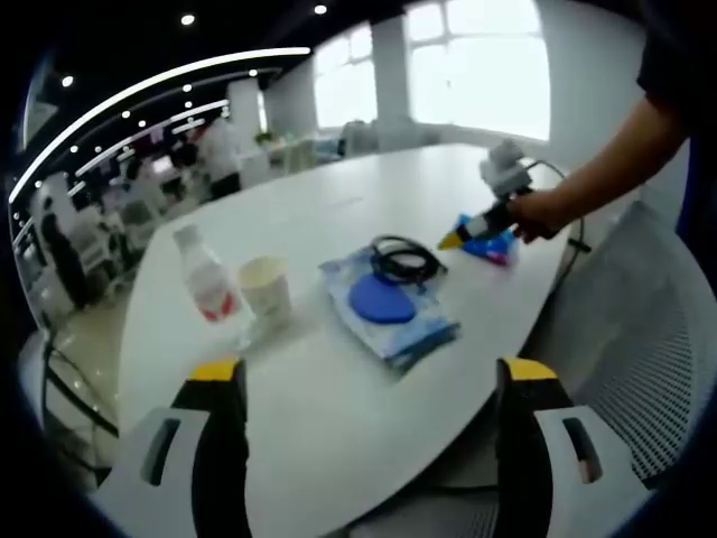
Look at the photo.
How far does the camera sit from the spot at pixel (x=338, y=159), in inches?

Approx. 105.0 in.

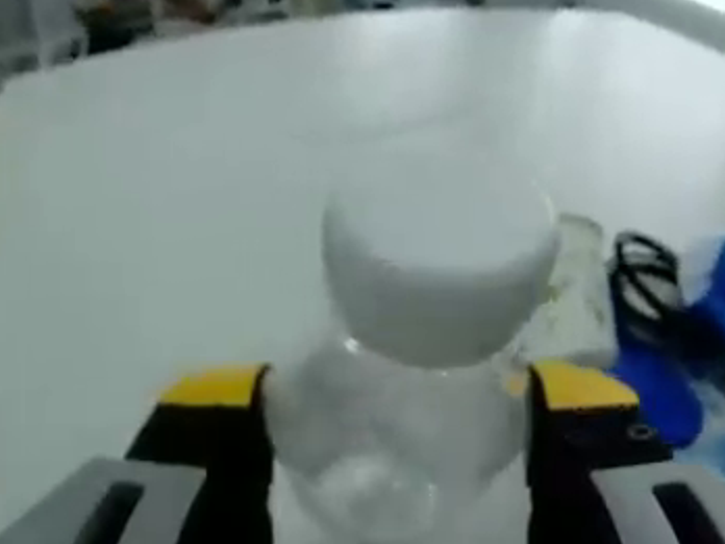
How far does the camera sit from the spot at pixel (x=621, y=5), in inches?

Approx. 75.4 in.

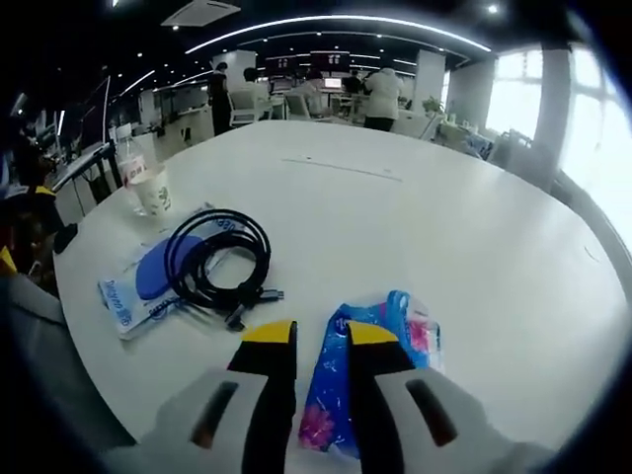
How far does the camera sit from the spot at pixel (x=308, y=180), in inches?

Approx. 15.9 in.

